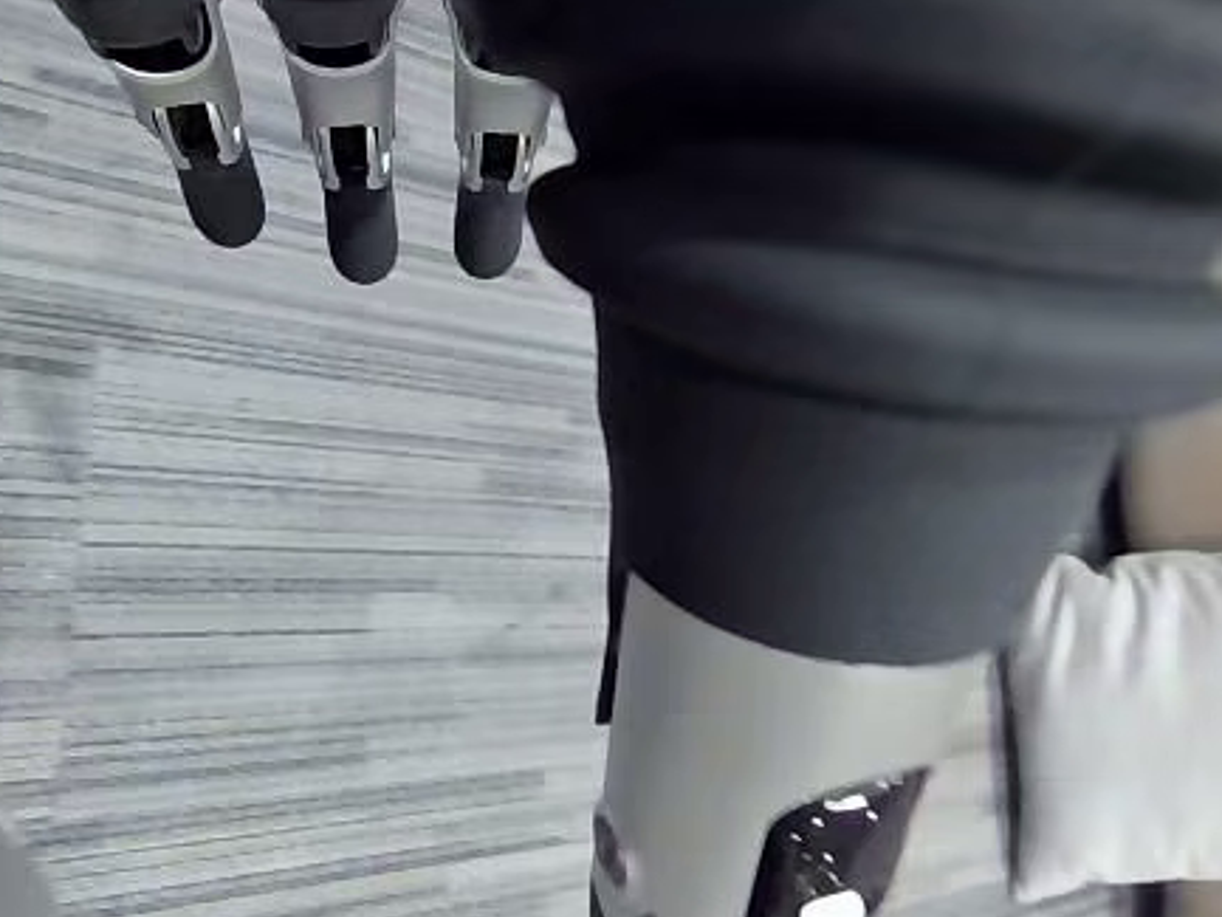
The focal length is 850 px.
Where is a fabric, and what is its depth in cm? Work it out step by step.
Location: (1206, 698)
Opposite edges: (1204, 554), (1209, 878)
Apparent size = sqrt((1209 - 1204)^2 + (878 - 554)^2) = 324 px
Physical size ≈ 36.5 cm
Depth = focal length * physical size / apparent size = 850 * 36.5 / 324 = 95.8 cm
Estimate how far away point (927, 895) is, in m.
0.911
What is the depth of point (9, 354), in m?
0.543
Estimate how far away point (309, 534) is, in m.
0.628
